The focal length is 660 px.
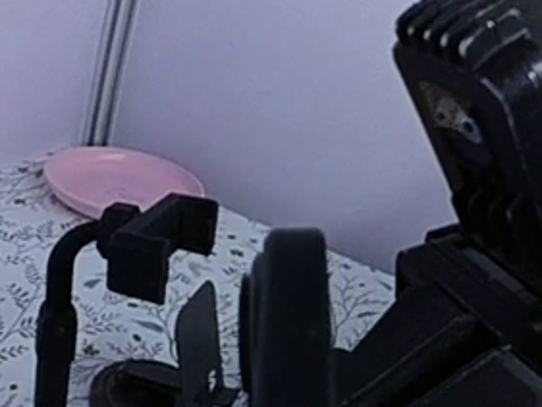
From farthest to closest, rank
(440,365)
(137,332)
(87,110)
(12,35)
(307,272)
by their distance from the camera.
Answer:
1. (87,110)
2. (12,35)
3. (137,332)
4. (440,365)
5. (307,272)

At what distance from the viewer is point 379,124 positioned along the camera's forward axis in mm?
790

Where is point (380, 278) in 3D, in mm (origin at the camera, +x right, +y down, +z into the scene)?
(131, 90, 776)

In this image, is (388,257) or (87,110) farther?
(87,110)

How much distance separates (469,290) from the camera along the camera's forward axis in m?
0.16

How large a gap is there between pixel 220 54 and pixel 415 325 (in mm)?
733

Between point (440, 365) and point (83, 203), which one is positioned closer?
point (440, 365)

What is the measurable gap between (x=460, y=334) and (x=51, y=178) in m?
0.66

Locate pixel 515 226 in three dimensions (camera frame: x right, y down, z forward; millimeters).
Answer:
(46, 4, 119)

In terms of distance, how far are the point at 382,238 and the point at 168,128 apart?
12.97 inches

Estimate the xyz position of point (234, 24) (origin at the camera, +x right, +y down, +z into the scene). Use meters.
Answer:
(-0.048, -0.231, 0.827)

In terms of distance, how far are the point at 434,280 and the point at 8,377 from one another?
388 mm

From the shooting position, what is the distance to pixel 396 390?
0.15 metres

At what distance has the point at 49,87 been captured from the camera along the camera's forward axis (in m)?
0.81

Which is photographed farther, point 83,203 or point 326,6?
point 326,6

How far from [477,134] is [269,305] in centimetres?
6.0

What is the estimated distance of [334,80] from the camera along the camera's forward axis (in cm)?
79.7

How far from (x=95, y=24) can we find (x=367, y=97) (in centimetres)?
37.9

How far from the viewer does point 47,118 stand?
0.84 m

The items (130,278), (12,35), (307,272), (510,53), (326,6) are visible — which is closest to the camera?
(307,272)

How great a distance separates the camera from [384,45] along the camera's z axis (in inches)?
30.02

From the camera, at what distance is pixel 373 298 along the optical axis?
72.5 centimetres

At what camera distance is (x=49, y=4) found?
750 millimetres
